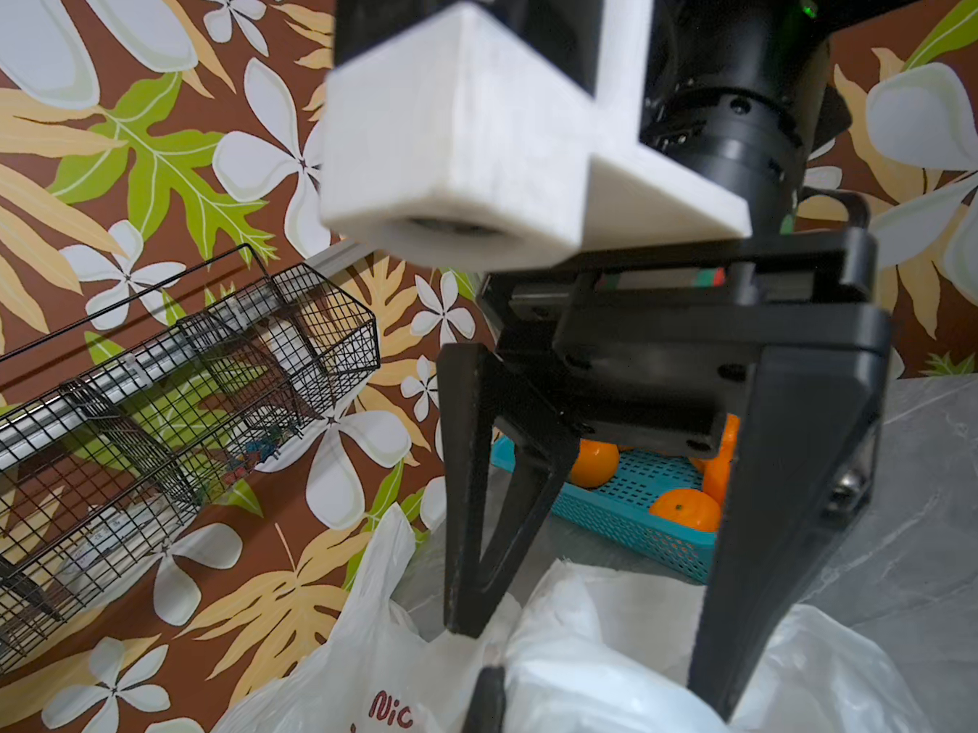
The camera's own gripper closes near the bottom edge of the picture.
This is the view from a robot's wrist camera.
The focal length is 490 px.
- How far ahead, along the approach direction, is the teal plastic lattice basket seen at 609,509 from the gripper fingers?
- approximately 321 millimeters
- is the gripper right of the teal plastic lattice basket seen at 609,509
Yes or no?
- no
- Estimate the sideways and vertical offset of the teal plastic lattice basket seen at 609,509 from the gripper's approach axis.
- 103 millimeters right, 192 millimeters down
